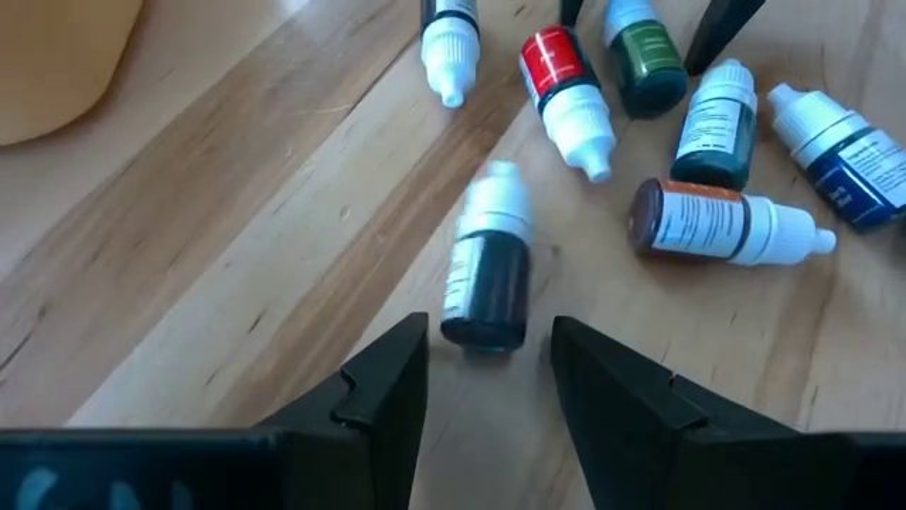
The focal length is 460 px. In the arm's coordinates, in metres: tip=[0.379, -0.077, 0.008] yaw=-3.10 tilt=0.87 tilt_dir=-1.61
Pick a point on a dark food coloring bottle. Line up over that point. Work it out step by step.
Dark food coloring bottle: pixel (486, 298)
Where the gripper would land: (498, 338)
Offset right in the image ≈ -0.005 m
Offset up in the image ≈ 0.003 m
Image right, in the arm's axes = (cos(yaw), sin(yaw)) = (cos(-3.10), sin(-3.10)) = (-0.999, -0.042)
Image up, in the arm's axes = (-sin(yaw), cos(yaw)) = (0.042, -0.999)
Move = offset right * image right + offset up * image up = -0.005 * (-0.999, -0.042) + 0.003 * (0.042, -0.999) = (0.005, -0.003) m
Target = tip + move = (0.379, -0.077) + (0.005, -0.003) = (0.384, -0.080) m
Length of the move = sqrt(0.005^2 + (-0.003)^2) = 0.006 m
Lined up before moving (within 0.02 m)? 0.006 < 0.02, so yes
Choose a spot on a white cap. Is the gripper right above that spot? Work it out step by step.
White cap: pixel (450, 50)
Where the gripper would land: (498, 338)
Offset right in the image ≈ -0.014 m
Offset up in the image ≈ 0.081 m
Image right, in the arm's axes = (cos(yaw), sin(yaw)) = (cos(-3.10), sin(-3.10)) = (-0.999, -0.042)
Image up, in the arm's axes = (-sin(yaw), cos(yaw)) = (0.042, -0.999)
Move = offset right * image right + offset up * image up = -0.014 * (-0.999, -0.042) + 0.081 * (0.042, -0.999) = (0.017, -0.080) m
Target = tip + move = (0.379, -0.077) + (0.017, -0.080) = (0.396, -0.157) m
Length of the move = sqrt(0.017^2 + (-0.080)^2) = 0.082 m
Lined up (within 0.02 m)? 0.082 >= 0.02, so no
